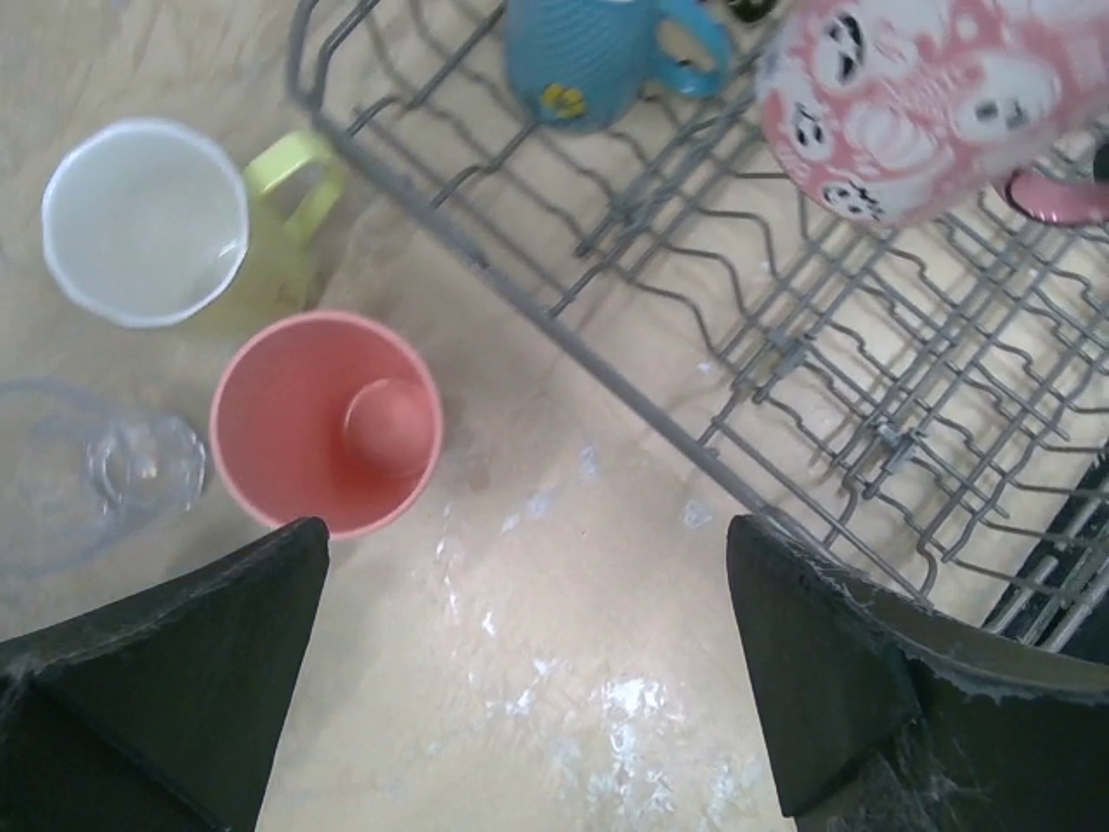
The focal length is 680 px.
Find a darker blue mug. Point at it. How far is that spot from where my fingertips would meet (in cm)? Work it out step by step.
Where the fingertips would meet: pixel (525, 535), depth ~ 14.8 cm
Darker blue mug: pixel (579, 56), depth ~ 31.3 cm
Ahead = object depth - fingertip depth = 31.3 - 14.8 = 16.5 cm
Right of the fingertips ~ 1.6 cm
Down from the fingertips ~ -19.6 cm
Straight-line distance = sqrt(ahead**2 + right**2 + down**2) = sqrt(16.5**2 + 1.6**2 + (-19.6)**2) = 25.7 cm
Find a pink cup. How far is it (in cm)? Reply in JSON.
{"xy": [324, 408], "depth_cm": 34.4}
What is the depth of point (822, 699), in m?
0.10
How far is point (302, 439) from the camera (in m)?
0.32
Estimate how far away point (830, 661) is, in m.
0.09
